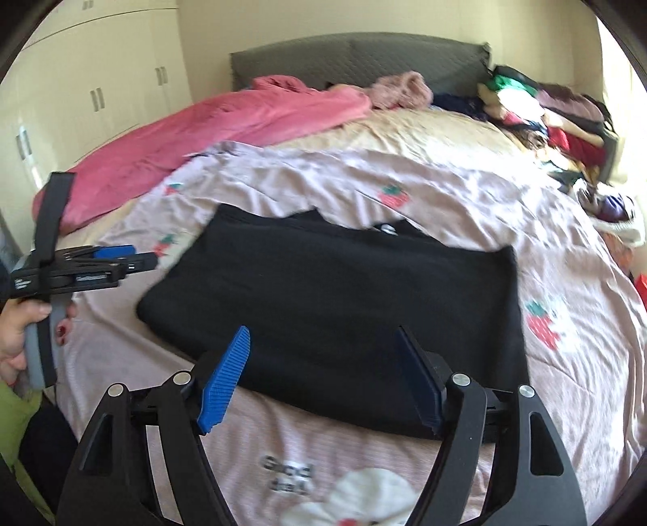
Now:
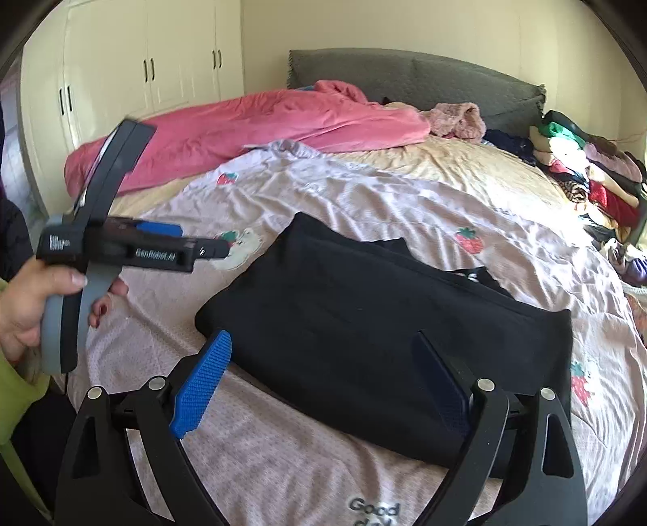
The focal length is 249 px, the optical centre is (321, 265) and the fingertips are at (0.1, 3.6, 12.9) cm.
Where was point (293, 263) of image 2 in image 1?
[213, 250]
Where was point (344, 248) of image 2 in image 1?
[257, 227]
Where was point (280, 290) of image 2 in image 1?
[199, 274]
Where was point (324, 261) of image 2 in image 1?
[236, 241]
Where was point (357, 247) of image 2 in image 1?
[270, 223]
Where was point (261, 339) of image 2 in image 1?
[185, 317]
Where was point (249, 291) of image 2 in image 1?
[176, 281]
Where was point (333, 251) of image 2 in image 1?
[247, 232]
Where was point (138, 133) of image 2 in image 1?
[63, 182]
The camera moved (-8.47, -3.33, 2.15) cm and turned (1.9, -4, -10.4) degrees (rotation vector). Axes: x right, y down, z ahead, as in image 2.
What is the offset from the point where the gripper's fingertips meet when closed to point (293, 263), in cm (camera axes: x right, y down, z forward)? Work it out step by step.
In image 1: (213, 250)
Lens distortion: too large to triangulate
Depth ≈ 29.5 cm
Right of the camera = (x − centre x) × depth ÷ focal length = (293 − 321) × 29.5 ÷ 249 = -3.3 cm
Down from the camera = (y − centre y) × depth ÷ focal length = (263 − 265) × 29.5 ÷ 249 = -0.2 cm
From the fingertips = (right, down, depth) − fingertips = (-3.3, -0.2, 29.5) − (0.1, 3.6, 12.9) = (-3.4, -3.8, 16.6) cm
Would closing now pinch that exact spot? no
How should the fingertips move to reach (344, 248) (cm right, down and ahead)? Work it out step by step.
In image 1: (257, 227)
Lens distortion: small
Corrected for the turn = (257, 227) rotated by (-1.9, 4, 10.4) degrees = (282, 227)
Shift in x = 282 − 344 = -62 px
Pixels from centre = 282 − 321 = -39 px
Depth = (focal length × move right − pixels from centre × move ahead) ÷ shift = (249 × (-8.47) − (-39) × 2.15) ÷ (-62) = (-2109.03 − (-83.85)) ÷ (-62) = -2025.18 ÷ (-62) = 32.7 cm
Right of the camera = (x − centre x) × depth ÷ focal length = (344 − 321) × 32.7 ÷ 249 = 3.0 cm
Down from the camera = (y − centre y) × depth ÷ focal length = (248 − 265) × 32.7 ÷ 249 = -2.2 cm
From the fingertips = (right, down, depth) − fingertips = (3.0, -2.2, 32.7) − (0.1, 3.6, 12.9) = (2.9, -5.8, 19.8) cm
Would closing now pinch that exact spot? no
